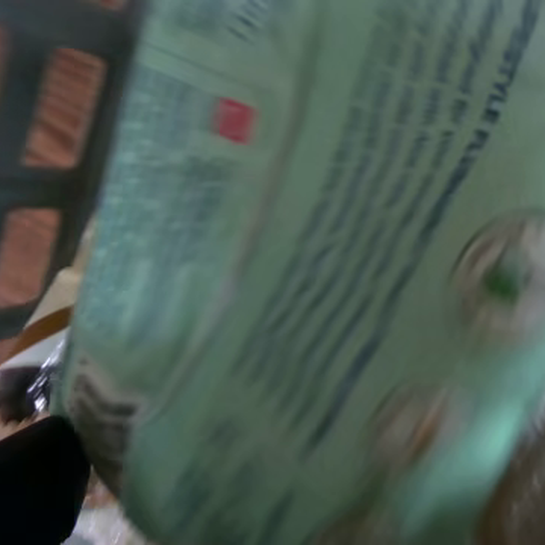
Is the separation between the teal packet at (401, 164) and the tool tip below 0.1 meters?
yes

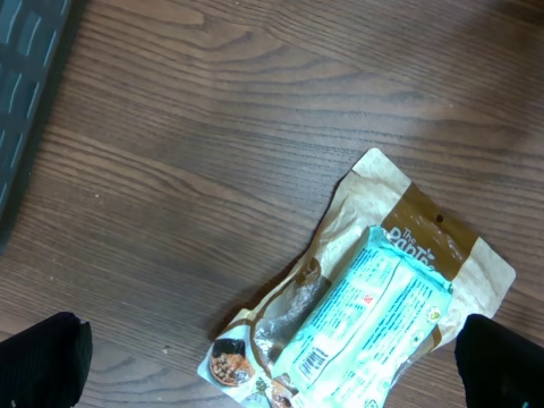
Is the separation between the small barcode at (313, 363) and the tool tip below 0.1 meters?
no

